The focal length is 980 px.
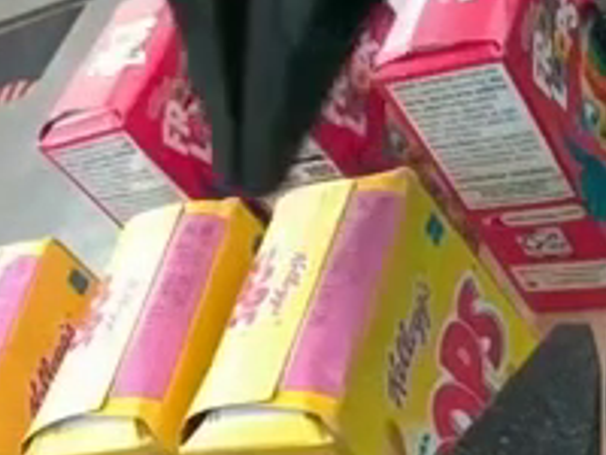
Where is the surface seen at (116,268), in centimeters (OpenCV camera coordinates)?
(-4.6, 1.0, 26.7)

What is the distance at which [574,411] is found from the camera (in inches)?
3.12

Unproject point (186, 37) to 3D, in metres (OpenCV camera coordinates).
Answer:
(-0.023, -0.040, 0.213)

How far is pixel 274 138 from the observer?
0.702 feet

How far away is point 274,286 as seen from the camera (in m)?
0.226

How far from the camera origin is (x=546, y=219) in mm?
300

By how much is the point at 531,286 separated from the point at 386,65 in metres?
0.100

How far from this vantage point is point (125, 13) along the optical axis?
1.257ft

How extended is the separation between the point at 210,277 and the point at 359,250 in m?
0.048

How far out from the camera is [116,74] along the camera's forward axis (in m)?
0.358

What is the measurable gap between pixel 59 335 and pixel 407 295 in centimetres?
12.4

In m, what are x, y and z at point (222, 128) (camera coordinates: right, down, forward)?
(-0.016, -0.021, 0.218)

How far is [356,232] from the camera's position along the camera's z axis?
0.741ft

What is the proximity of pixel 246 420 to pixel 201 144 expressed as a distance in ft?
0.565

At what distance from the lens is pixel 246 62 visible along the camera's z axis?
0.695 ft

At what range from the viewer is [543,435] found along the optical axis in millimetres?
75
